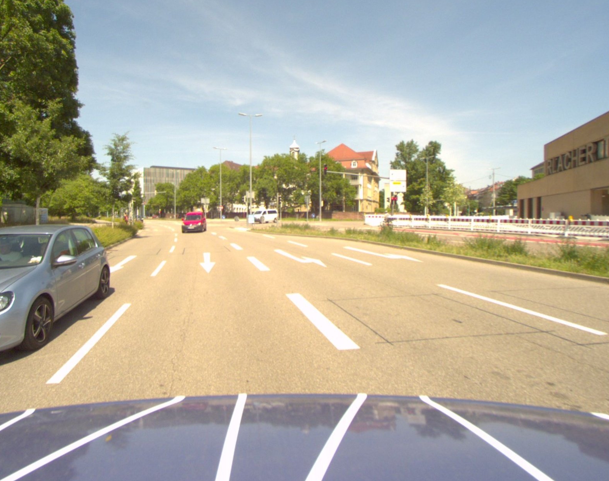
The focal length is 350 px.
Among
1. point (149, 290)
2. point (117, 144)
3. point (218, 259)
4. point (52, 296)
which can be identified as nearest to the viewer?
point (52, 296)

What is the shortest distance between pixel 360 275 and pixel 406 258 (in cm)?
390

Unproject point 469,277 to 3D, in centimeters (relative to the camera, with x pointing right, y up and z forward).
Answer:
(387, -87, 964)

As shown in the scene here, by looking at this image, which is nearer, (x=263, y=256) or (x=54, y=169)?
(x=54, y=169)

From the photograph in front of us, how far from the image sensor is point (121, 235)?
19.1 m

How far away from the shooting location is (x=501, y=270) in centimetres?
1039

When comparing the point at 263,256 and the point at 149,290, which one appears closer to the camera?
the point at 149,290

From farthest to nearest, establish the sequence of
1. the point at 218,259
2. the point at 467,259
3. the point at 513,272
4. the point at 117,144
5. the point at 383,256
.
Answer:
the point at 117,144
the point at 383,256
the point at 218,259
the point at 467,259
the point at 513,272

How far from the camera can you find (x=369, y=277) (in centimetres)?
949

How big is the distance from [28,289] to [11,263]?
174 cm

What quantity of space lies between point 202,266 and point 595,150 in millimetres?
28372

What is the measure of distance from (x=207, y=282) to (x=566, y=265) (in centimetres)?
931

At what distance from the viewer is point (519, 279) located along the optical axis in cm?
937

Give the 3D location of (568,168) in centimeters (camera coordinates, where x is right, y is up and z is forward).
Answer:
(1982, 576, 3135)

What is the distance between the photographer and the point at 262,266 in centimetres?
1125

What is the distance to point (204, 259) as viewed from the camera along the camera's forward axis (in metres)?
12.9

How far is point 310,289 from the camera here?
8.04 meters

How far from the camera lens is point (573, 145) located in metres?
30.4

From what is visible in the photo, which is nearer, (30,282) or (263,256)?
(30,282)

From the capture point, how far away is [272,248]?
54.7ft

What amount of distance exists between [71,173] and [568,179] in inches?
1365

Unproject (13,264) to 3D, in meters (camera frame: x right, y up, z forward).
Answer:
(-4.58, -0.40, 4.83)

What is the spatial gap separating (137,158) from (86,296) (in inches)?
723
